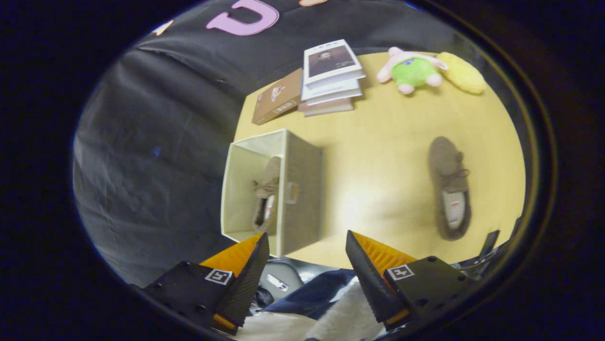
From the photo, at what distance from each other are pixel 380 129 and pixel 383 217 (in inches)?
9.81

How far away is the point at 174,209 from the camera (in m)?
0.575

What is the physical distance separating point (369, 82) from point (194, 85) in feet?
3.014

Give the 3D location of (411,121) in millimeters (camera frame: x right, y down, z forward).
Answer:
(273, -146, 315)

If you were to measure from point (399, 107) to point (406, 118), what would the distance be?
4.3 cm

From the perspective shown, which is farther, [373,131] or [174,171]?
[174,171]

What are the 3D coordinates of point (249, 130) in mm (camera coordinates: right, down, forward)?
(-244, -210, 678)

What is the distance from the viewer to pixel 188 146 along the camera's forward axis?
2.232ft

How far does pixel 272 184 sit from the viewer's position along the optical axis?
413 millimetres

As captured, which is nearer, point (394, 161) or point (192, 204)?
point (394, 161)

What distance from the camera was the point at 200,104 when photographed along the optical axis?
711 millimetres

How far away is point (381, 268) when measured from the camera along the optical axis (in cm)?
7.2

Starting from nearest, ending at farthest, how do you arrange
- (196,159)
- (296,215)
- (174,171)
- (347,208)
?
(296,215)
(347,208)
(174,171)
(196,159)

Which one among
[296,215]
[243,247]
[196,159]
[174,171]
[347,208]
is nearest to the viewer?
[243,247]

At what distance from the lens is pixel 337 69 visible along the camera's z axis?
33.9 centimetres

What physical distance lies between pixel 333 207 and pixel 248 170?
26.9cm

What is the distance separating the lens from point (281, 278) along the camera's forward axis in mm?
735

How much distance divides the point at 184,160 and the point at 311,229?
2.443 feet

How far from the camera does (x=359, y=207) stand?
349 millimetres

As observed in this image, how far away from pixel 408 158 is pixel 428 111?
171mm

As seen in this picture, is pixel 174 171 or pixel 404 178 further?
pixel 174 171

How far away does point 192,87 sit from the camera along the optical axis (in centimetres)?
63.3

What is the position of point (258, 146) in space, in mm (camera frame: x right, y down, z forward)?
(-120, -74, 413)
